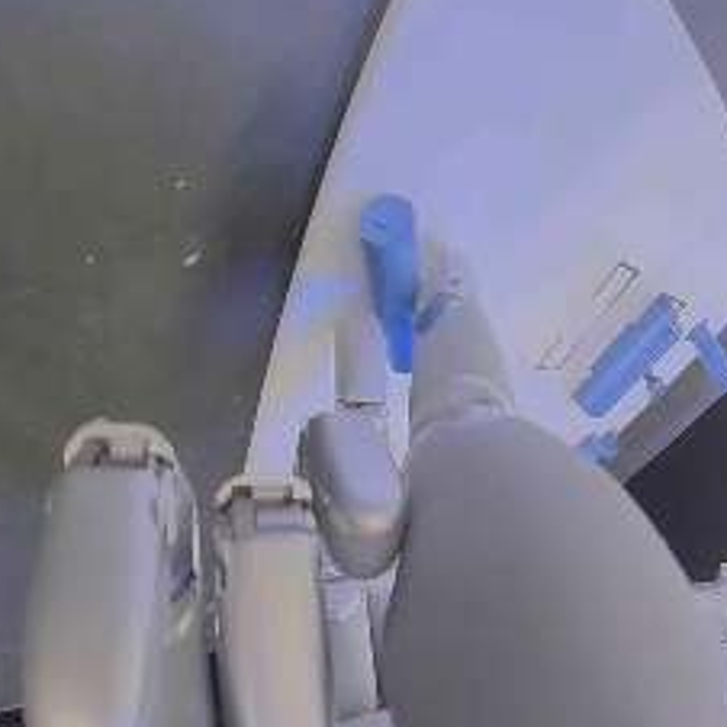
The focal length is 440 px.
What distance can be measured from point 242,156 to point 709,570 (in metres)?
0.83

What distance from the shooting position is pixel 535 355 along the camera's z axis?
18.3cm

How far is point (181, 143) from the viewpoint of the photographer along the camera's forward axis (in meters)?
0.09

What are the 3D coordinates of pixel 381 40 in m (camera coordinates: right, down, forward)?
(0.002, -0.055, 0.085)

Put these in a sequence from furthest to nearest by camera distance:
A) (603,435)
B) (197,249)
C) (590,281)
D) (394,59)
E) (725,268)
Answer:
(603,435)
(725,268)
(590,281)
(197,249)
(394,59)

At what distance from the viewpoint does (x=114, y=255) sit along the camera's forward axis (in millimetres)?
97

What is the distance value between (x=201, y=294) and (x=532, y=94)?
0.10m

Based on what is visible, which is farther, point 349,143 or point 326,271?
point 326,271

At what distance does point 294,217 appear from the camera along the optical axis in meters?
0.11

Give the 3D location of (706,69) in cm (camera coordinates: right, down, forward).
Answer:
(10.9, -8.6, 10.6)

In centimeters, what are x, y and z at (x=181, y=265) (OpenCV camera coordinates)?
(-4.7, -2.1, 10.8)

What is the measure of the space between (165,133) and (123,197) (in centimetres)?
1.5

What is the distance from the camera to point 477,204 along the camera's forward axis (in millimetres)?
123

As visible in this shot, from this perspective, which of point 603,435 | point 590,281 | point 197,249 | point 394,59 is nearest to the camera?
point 394,59

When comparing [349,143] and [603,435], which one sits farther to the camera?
[603,435]

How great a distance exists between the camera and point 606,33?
0.09 metres

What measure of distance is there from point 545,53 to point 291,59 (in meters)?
0.06

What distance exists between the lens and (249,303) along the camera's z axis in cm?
12.6

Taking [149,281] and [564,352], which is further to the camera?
[564,352]

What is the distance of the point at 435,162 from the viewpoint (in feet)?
0.36

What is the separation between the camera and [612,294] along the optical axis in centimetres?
16.0

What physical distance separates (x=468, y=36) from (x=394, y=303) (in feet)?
0.20

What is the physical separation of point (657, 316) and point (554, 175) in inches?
3.44
